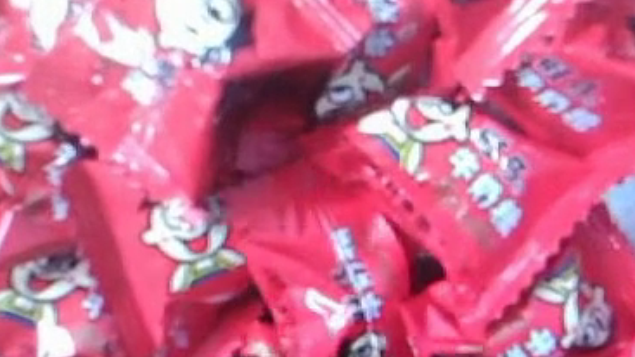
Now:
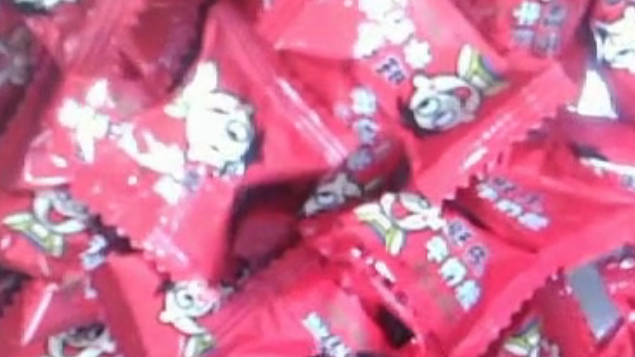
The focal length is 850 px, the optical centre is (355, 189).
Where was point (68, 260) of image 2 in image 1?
[31, 174]
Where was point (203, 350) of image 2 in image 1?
[193, 282]
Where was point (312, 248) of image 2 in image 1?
[317, 165]
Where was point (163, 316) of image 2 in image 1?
[148, 237]
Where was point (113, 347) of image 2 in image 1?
[90, 280]
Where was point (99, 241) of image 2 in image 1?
[67, 151]
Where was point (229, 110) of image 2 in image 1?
out of view
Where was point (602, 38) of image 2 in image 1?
out of view
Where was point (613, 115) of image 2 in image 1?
out of view
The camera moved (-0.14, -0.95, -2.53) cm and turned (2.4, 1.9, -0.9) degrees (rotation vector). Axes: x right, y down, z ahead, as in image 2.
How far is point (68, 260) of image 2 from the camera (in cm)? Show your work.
In image 1: (31, 174)
Lens distortion: small
Corrected for the turn = (31, 174) rotated by (-2.4, -1.9, 0.9) degrees = (-2, 204)
Shift in x = -2 − 68 = -70 px
Pixels from centre = -2 − 355 = -357 px
Depth = (focal length × move right − pixels from centre × move ahead) ÷ shift = (850 × (-0.14) − (-357) × (-2.53)) ÷ (-70) = (-119 − 903.21) ÷ (-70) = -1022.21 ÷ (-70) = 14.6 cm
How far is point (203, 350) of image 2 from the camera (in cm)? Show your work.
In image 1: (193, 282)
Lens distortion: small
Corrected for the turn = (193, 282) rotated by (-2.4, -1.9, 0.9) degrees = (161, 316)
Shift in x = 161 − 203 = -42 px
Pixels from centre = 161 − 355 = -194 px
Depth = (focal length × move right − pixels from centre × move ahead) ÷ shift = (850 × (-0.14) − (-194) × (-2.53)) ÷ (-42) = (-119 − 490.82) ÷ (-42) = -609.82 ÷ (-42) = 14.5 cm
